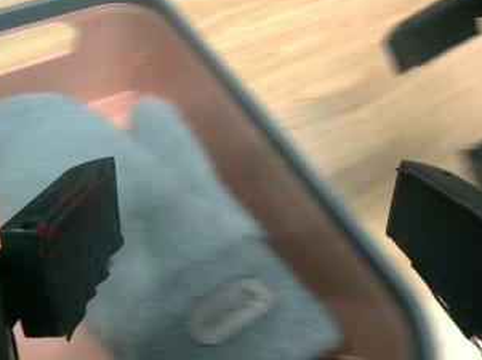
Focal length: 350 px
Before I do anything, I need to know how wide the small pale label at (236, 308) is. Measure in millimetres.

roughly 18 millimetres

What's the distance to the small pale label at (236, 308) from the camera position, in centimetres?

roughly 14.3 centimetres

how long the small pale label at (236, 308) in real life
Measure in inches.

roughly 1.5 inches

